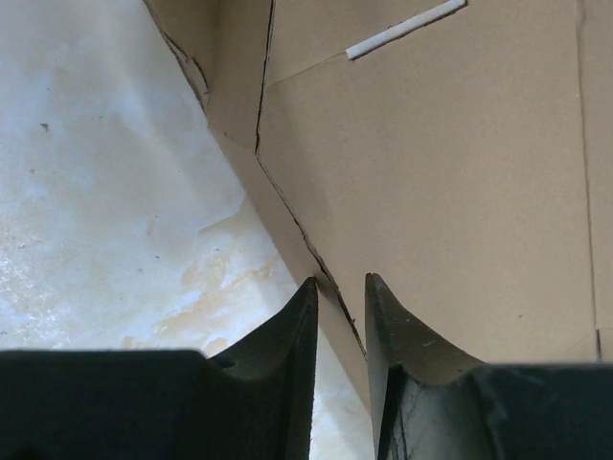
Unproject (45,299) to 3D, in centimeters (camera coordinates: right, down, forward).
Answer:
(-9.7, 2.6, 16.2)

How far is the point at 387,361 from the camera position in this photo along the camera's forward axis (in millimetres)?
76

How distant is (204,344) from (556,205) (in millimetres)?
206

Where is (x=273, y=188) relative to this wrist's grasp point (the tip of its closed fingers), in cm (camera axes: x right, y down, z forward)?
(-2.7, -3.6, 2.4)

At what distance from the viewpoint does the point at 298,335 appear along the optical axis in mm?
92

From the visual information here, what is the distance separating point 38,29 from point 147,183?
0.183 feet

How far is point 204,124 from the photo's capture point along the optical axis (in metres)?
0.16

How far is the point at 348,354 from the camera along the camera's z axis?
219 mm

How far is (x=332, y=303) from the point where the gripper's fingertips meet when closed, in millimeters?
55

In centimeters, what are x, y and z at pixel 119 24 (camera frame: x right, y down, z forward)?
(-6.0, -6.6, 13.8)

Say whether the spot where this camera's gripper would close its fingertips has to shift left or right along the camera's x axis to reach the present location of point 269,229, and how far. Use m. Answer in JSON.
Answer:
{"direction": "left", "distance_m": 0.029}

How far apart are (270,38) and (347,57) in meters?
0.03

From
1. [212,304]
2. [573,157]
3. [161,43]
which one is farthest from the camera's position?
[573,157]

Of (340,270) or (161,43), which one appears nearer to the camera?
(161,43)

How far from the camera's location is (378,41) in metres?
0.16

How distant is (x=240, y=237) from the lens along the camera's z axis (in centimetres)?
17.8

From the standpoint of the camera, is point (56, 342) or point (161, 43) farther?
point (56, 342)

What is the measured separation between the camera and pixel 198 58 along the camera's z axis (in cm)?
14.8

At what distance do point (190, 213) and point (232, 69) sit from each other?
5.7 cm

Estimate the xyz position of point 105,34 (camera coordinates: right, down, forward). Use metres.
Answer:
(-0.064, -0.063, 0.138)

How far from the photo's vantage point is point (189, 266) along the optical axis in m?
0.18

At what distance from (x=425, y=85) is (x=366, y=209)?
6.1 cm

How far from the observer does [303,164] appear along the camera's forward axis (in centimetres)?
17.4

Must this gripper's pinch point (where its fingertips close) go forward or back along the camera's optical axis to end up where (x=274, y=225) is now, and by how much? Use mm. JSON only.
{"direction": "forward", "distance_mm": 32}

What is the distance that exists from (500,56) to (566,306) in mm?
178

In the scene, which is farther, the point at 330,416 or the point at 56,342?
the point at 330,416

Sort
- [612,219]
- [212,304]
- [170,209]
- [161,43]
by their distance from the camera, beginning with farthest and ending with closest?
[612,219], [212,304], [170,209], [161,43]
